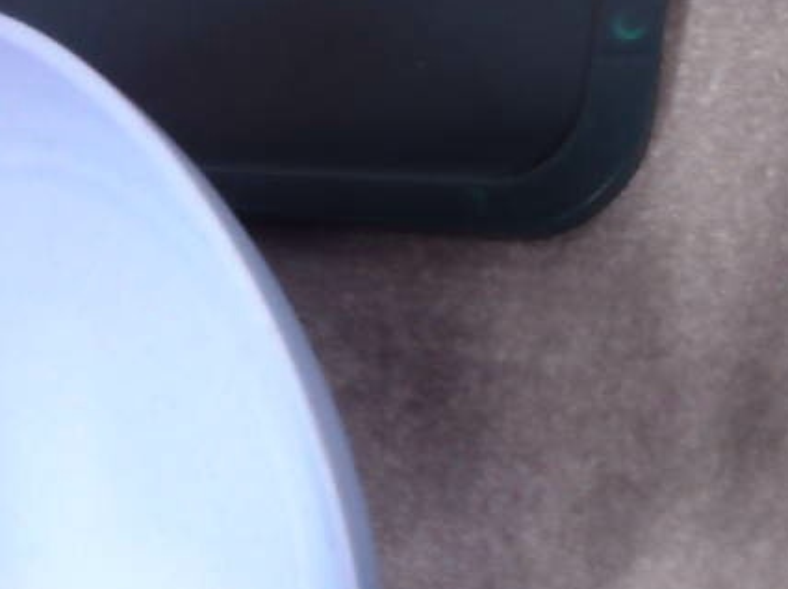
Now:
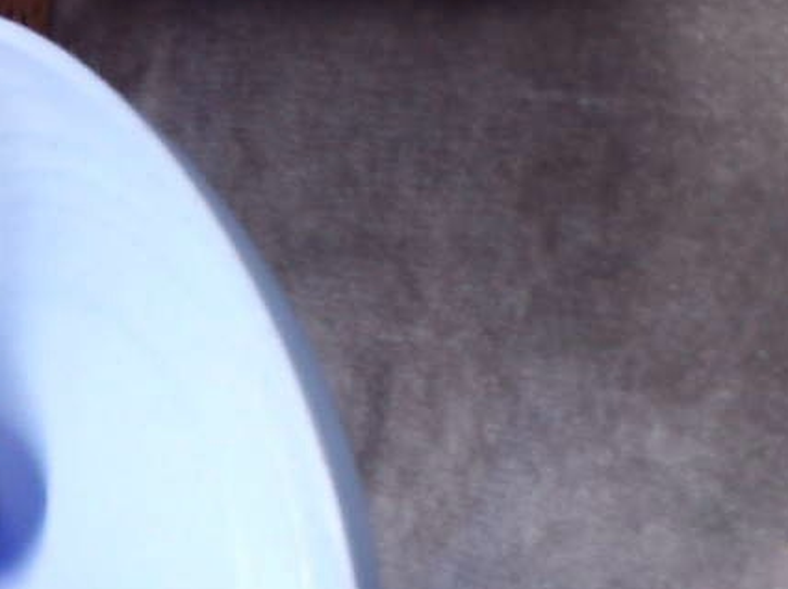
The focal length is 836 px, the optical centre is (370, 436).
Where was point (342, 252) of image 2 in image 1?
hidden
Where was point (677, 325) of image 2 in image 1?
hidden
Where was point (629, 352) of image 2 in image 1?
hidden
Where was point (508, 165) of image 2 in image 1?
hidden
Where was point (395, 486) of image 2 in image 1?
out of view
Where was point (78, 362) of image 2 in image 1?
out of view
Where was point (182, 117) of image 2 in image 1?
out of view
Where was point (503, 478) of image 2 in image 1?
out of view
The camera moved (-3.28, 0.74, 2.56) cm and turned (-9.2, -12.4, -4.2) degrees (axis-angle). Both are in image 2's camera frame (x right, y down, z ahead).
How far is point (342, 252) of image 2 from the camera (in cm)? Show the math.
Same point in image 1: hidden, so can't triangulate
Depth: about 21.7 cm
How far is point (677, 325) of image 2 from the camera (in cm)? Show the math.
Same point in image 1: hidden, so can't triangulate
Depth: about 16.9 cm
